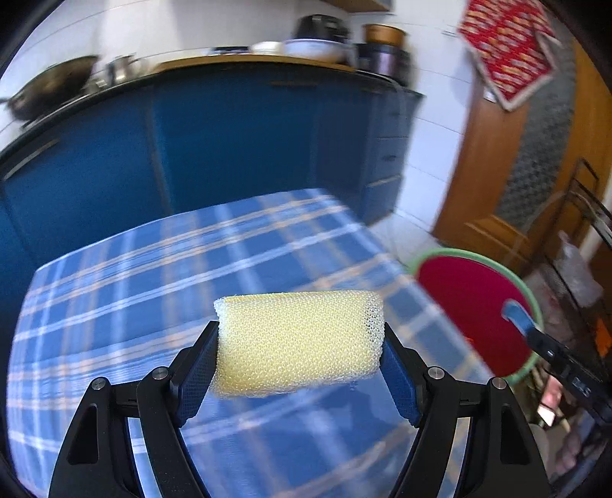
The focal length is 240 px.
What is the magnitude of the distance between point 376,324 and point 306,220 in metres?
0.23

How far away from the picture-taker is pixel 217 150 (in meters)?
0.51

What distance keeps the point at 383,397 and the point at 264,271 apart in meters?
0.17

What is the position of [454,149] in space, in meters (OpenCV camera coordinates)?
(0.819, -0.597, 0.955)

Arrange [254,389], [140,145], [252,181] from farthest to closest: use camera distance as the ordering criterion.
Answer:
[252,181] > [140,145] > [254,389]

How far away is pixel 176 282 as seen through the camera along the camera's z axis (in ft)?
0.76

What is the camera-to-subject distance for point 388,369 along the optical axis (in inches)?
3.59

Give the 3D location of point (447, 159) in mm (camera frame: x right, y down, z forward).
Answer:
(799, -557, 1017)

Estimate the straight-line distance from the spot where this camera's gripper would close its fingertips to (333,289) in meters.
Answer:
0.11

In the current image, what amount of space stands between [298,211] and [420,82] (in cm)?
122.0

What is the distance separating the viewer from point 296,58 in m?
0.44

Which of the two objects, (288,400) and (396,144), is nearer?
(288,400)

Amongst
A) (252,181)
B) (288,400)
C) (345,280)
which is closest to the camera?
(288,400)

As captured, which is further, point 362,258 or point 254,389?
point 362,258

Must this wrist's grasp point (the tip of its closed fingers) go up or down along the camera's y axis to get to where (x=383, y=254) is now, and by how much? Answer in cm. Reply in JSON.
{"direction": "up", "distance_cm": 4.4}

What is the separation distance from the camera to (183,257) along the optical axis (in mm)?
261

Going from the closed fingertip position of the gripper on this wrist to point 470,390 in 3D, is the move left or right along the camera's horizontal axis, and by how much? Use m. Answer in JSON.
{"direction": "right", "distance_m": 0.062}

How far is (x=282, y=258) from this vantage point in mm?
265

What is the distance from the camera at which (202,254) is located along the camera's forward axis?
26.5 cm

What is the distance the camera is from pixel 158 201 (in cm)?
47.4

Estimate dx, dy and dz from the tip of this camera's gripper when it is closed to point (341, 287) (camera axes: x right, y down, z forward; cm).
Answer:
(4.2, -0.9, 10.6)

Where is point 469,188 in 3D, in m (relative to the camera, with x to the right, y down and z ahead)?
(0.855, -0.369, 0.933)

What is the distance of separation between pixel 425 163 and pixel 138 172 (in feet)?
4.40

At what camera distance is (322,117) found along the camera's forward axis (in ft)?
2.14

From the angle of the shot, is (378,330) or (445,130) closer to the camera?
(378,330)

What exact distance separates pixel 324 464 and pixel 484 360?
1.262ft

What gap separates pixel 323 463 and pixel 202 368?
116 mm
